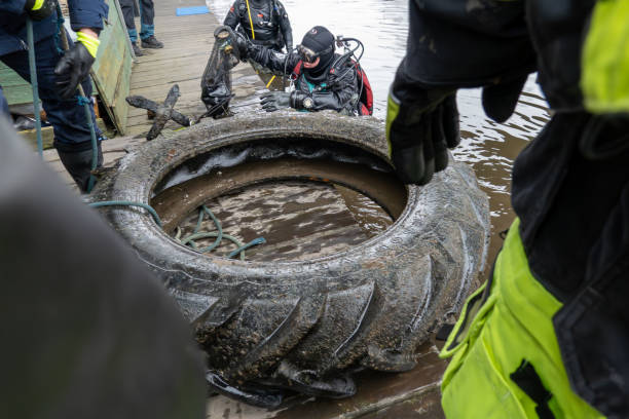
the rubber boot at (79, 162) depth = 2.202 metres.
